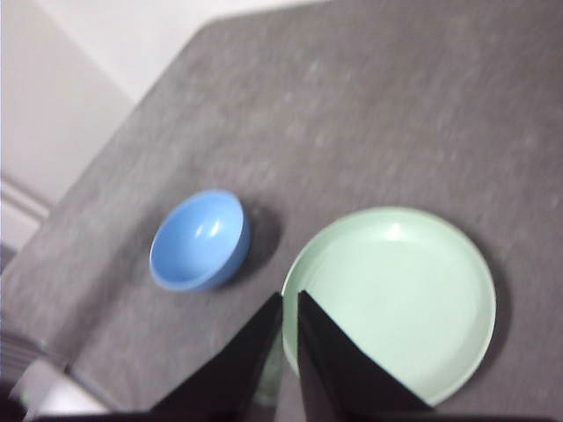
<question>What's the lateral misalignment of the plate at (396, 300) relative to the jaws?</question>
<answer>The left-right offset of the plate at (396, 300) with respect to the end effector is 10.3 centimeters to the right.</answer>
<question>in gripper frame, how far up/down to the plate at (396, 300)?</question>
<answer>The up/down move of the end effector in its own frame that lines it up with the plate at (396, 300) is 14.6 centimeters down.</answer>
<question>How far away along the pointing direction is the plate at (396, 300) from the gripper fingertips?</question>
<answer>Moving straight along its axis, the tool tip reaches the level of the plate at (396, 300) after 21.9 centimeters.</answer>
